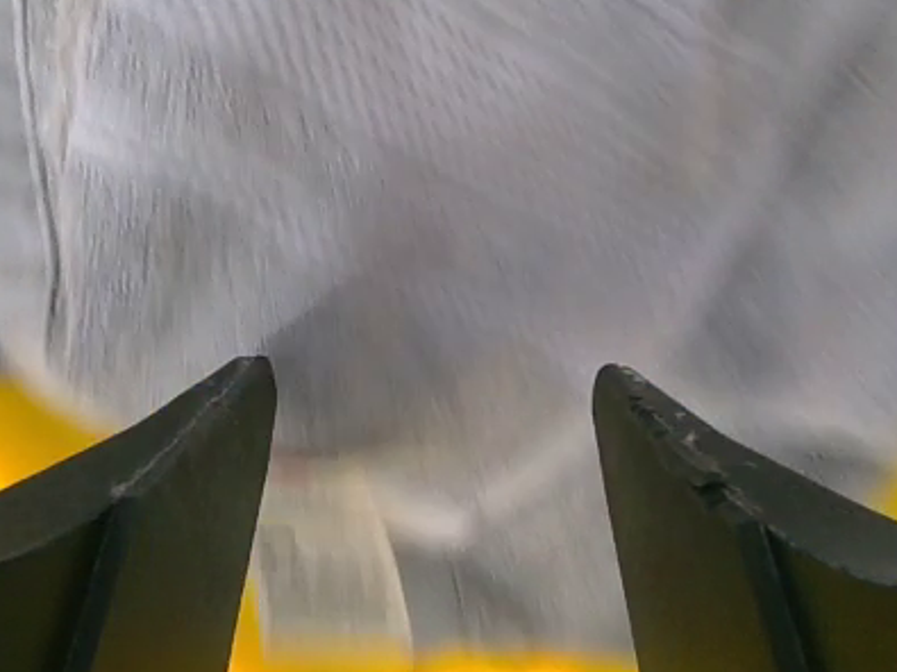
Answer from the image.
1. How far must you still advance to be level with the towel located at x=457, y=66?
35 mm.
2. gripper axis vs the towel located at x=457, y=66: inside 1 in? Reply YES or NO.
NO.
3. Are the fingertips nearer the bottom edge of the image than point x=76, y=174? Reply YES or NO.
YES.
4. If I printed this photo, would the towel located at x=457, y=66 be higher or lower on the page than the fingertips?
Higher.
